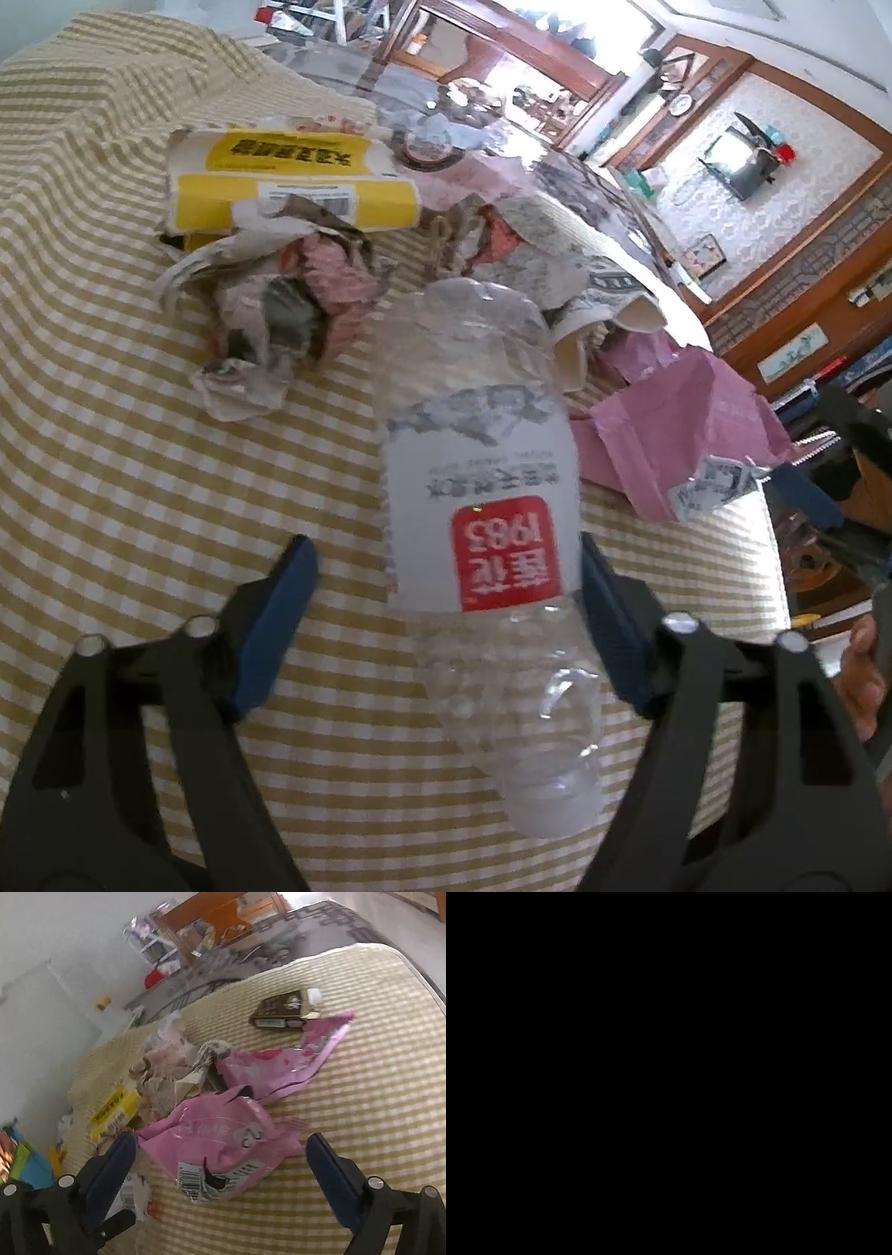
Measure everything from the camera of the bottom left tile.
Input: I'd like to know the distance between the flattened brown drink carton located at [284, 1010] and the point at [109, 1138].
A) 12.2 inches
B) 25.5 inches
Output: A) 12.2 inches
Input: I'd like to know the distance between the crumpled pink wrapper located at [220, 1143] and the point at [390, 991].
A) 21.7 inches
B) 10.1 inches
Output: B) 10.1 inches
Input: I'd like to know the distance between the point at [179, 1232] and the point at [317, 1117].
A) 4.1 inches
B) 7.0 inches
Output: B) 7.0 inches
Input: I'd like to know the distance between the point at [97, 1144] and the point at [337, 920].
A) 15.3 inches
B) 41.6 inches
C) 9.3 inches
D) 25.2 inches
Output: D) 25.2 inches
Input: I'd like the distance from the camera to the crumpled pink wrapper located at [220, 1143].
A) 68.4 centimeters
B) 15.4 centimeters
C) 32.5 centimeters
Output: B) 15.4 centimeters
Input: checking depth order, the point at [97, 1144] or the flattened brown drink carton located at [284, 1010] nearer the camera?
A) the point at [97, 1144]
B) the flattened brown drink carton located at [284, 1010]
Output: B) the flattened brown drink carton located at [284, 1010]
